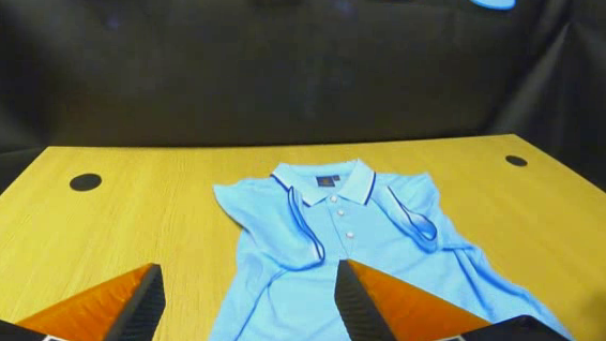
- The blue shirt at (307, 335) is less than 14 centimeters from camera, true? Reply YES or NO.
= NO.
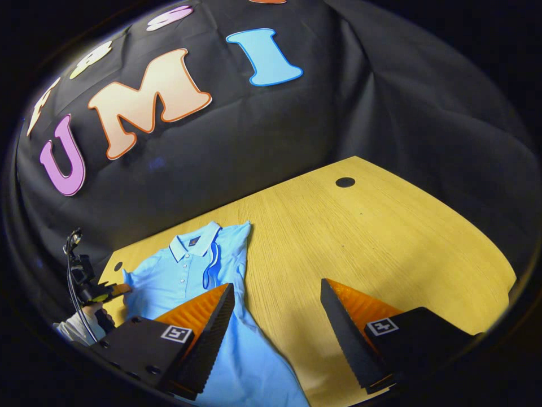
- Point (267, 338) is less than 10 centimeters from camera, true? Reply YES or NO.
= NO.
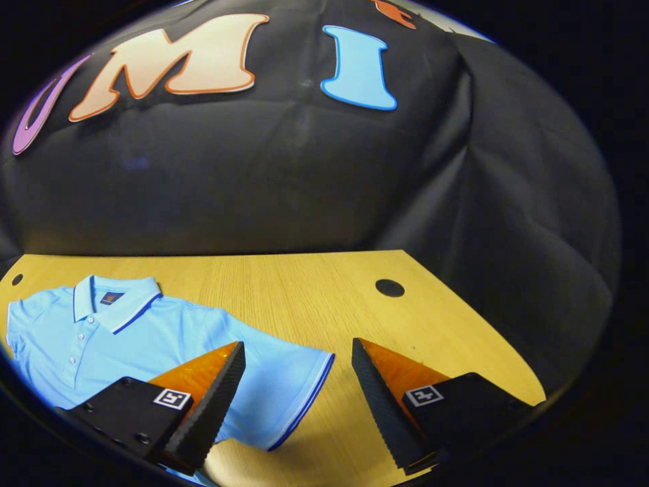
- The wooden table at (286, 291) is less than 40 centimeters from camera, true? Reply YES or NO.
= YES.
